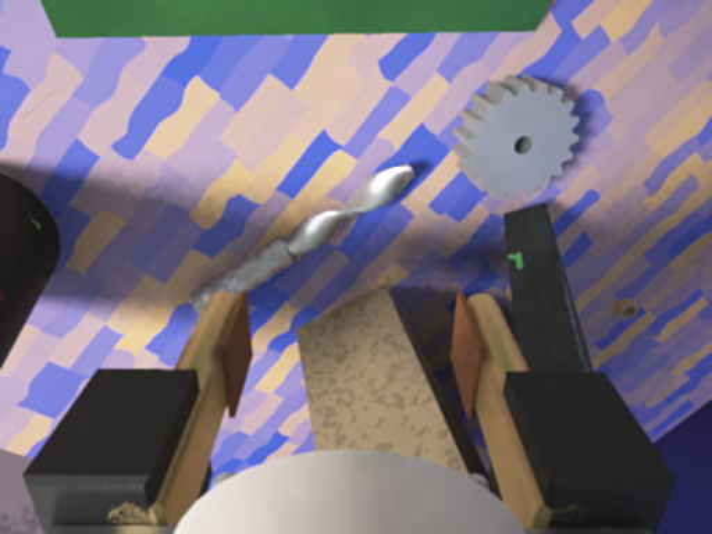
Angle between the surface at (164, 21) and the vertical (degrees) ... 61°
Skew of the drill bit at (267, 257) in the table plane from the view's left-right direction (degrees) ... 31°
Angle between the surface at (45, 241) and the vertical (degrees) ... 0°
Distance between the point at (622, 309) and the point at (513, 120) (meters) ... 0.128 meters
